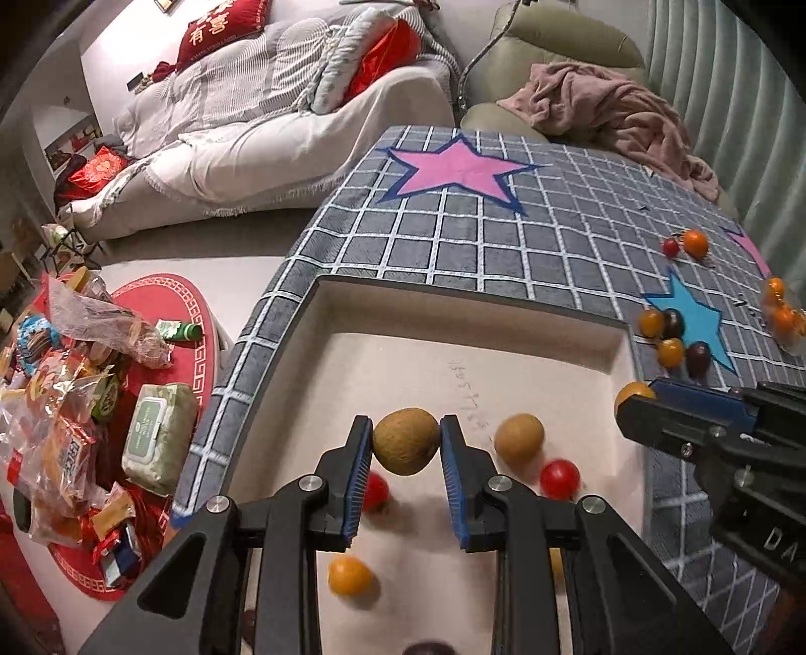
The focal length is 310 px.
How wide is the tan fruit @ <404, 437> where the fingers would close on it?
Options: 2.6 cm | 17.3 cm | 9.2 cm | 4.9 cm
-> 2.6 cm
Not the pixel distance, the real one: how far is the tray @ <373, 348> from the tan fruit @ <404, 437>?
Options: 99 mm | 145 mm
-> 99 mm
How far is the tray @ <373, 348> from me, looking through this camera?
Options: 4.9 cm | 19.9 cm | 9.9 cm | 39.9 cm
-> 19.9 cm
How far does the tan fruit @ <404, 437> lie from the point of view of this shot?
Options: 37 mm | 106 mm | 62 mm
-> 106 mm
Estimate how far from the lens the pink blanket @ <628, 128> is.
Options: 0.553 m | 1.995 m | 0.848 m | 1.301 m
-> 0.553 m
